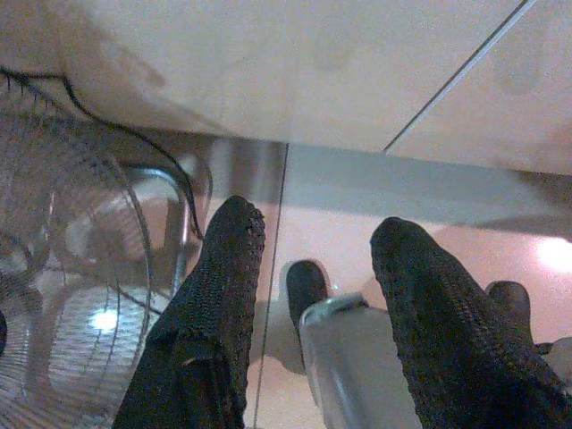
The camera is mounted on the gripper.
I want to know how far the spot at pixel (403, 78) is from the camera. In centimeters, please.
34.3 cm
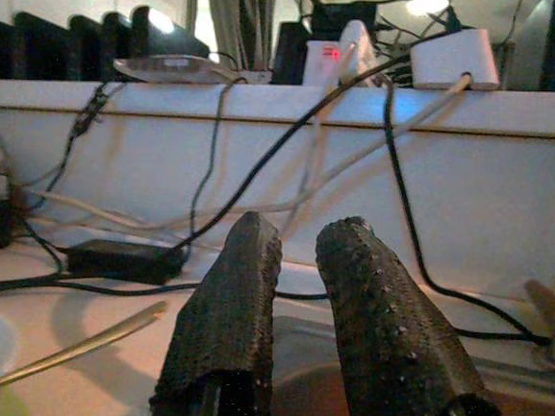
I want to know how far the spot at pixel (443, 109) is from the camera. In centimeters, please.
36.2 cm
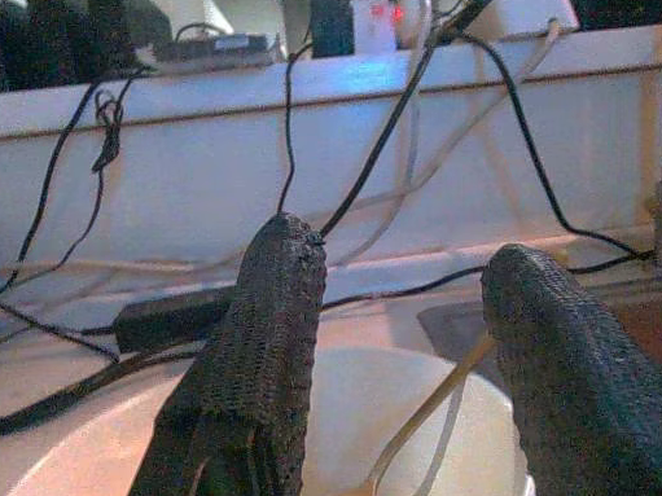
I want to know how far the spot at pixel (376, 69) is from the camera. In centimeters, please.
48.0 cm
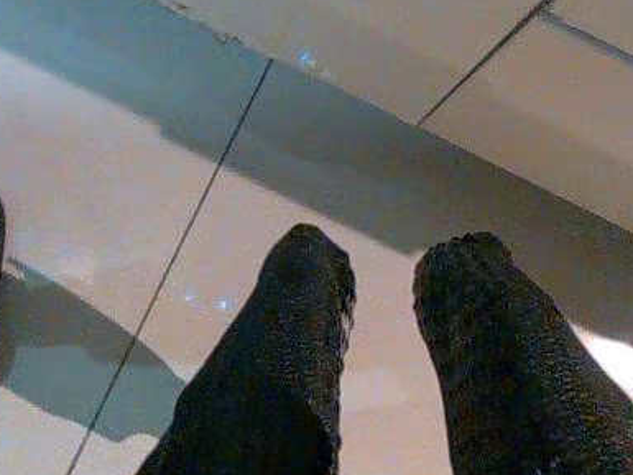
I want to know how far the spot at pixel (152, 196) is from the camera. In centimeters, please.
65.5 cm
